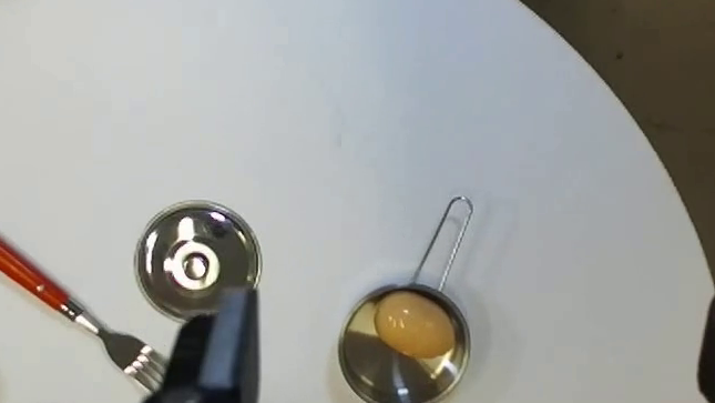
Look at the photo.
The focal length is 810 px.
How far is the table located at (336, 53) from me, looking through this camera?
0.589 m.
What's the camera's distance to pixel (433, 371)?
0.604 m.
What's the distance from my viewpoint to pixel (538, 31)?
0.603 m.
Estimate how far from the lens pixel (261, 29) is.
0.582 m.
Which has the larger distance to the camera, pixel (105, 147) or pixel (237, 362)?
Pixel (105, 147).
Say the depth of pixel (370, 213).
0.606 m.
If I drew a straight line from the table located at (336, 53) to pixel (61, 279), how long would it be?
0.261 m.
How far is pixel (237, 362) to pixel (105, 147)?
0.488 m.
